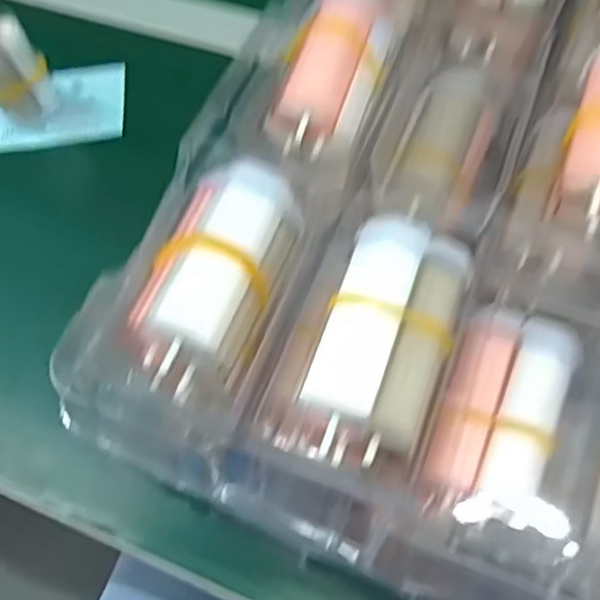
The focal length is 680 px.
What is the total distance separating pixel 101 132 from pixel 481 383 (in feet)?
0.987

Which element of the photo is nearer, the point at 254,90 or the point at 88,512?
the point at 254,90

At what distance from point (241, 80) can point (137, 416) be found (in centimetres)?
12.6

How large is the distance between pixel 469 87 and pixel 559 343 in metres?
0.115

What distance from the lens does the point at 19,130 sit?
0.422 m

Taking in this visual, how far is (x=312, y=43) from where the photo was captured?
243 mm

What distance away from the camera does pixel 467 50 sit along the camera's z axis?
0.999 feet

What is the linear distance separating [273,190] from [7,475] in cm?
20.2

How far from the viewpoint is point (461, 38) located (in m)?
0.308

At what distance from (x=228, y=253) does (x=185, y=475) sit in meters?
0.069

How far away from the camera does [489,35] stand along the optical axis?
0.299 m

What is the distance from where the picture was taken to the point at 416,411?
0.189m

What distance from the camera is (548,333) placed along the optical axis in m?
0.224

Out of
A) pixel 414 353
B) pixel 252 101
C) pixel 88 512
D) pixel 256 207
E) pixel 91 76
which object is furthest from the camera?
pixel 91 76

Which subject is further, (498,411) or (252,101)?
(252,101)

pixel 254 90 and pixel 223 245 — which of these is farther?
pixel 254 90

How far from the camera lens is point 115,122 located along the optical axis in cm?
42.2

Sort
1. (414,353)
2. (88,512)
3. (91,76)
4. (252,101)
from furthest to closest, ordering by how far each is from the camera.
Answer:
(91,76), (88,512), (252,101), (414,353)

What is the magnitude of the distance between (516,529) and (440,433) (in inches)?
1.34

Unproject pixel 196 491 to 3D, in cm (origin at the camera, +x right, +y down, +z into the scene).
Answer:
(-3.2, 5.8, 21.1)

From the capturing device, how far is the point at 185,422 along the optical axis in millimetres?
211

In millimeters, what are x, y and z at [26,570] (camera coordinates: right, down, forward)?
(-438, 431, 1107)

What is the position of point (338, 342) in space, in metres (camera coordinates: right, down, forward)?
(0.011, 0.012, 0.192)
